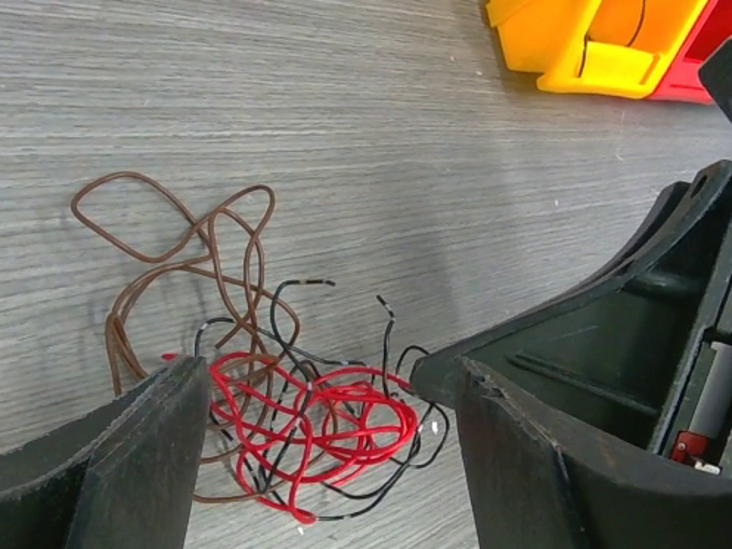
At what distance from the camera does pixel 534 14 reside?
0.332 metres

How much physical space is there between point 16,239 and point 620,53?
1.102ft

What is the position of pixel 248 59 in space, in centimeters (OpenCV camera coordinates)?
(-5.0, -9.0, 24.6)

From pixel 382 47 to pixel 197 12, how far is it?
0.324ft

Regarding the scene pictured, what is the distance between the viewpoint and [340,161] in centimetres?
26.4

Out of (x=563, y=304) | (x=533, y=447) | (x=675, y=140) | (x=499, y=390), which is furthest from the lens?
(x=675, y=140)

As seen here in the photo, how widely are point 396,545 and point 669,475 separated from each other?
0.187 meters

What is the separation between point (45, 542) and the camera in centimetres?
6.3

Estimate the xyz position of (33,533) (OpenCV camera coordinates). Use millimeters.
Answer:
(-37, 29, 61)

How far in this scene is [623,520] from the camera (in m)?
0.062

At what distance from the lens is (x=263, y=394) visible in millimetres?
215

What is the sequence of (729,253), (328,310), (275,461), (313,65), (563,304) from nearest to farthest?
(729,253) < (563,304) < (275,461) < (328,310) < (313,65)

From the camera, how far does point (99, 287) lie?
18.9 centimetres

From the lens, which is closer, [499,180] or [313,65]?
[313,65]

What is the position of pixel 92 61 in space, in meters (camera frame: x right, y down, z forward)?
(-0.098, -0.076, 0.205)

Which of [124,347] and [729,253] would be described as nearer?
[729,253]

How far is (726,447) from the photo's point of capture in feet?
0.525

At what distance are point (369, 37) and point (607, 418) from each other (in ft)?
0.691

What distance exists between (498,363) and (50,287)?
0.147 meters

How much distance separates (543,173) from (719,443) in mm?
224

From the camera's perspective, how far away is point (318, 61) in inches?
10.59

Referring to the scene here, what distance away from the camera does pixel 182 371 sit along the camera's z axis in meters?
0.128

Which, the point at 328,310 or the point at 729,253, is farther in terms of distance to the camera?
the point at 328,310
